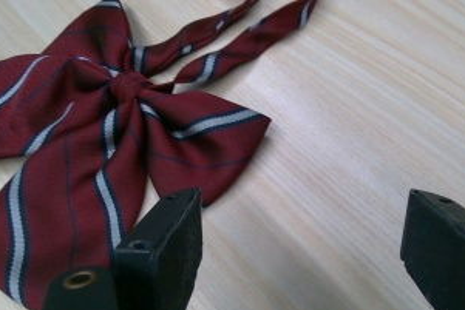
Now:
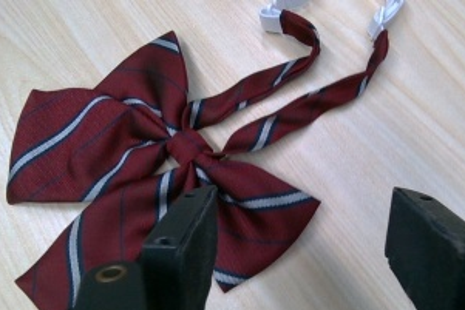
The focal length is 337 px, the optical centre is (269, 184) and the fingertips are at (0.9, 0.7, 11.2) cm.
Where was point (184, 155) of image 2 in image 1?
[128, 92]
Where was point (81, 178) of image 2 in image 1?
[23, 131]
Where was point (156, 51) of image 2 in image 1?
[98, 11]
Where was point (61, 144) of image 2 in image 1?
[4, 105]
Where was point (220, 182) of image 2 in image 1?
[165, 112]
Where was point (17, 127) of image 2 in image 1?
out of view
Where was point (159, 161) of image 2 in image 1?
[105, 106]
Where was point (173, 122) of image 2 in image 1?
[116, 65]
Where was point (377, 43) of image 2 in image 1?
out of view
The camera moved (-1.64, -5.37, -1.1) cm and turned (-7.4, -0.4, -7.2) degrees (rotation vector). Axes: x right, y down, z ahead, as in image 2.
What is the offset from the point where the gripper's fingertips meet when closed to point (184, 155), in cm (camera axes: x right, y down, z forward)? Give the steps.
Same point in image 1: (128, 92)
Lens distortion: small
Corrected for the turn = (128, 92) rotated by (7.4, 0.4, 7.2) degrees = (140, 26)
Shift in y = 26 − 155 = -129 px
Pixels from centre = 26 − 184 = -158 px
Depth = (focal length × move down − pixels from centre × move ahead) / shift = (337 × (-5.37) − (-158) × (-1.1)) / (-129) = (-1809.69 − 173.8) / (-129) = -1983.49 / (-129) = 15.4 cm
Right of the camera = (x − centre x) × depth / focal length = (184 − 269) × 15.4 / 337 = -3.9 cm
Down from the camera = (y − centre y) × depth / focal length = (155 − 184) × 15.4 / 337 = -1.3 cm
Offset = (right, down, depth) − fingertips = (-3.9, -1.3, 15.4) − (0.9, 0.7, 11.2) = (-4.8, -2.0, 4.2) cm
Would the fingertips close on that exact spot? no
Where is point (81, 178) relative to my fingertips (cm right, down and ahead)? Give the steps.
Same point in image 1: (23, 131)
Lens distortion: small
Corrected for the turn = (23, 131) rotated by (7.4, 0.4, 7.2) degrees = (30, 54)
Shift in y = 54 − 178 = -124 px
Pixels from centre = 54 − 184 = -130 px
Depth = (focal length × move down − pixels from centre × move ahead) / shift = (337 × (-5.37) − (-130) × (-1.1)) / (-124) = (-1809.69 − 143) / (-124) = -1952.69 / (-124) = 15.7 cm
Right of the camera = (x − centre x) × depth / focal length = (81 − 269) × 15.7 / 337 = -8.8 cm
Down from the camera = (y − centre y) × depth / focal length = (178 − 184) × 15.7 / 337 = -0.3 cm
Offset = (right, down, depth) − fingertips = (-8.8, -0.3, 15.7) − (0.9, 0.7, 11.2) = (-9.7, -1.0, 4.5) cm
Would the fingertips close on that exact spot? no
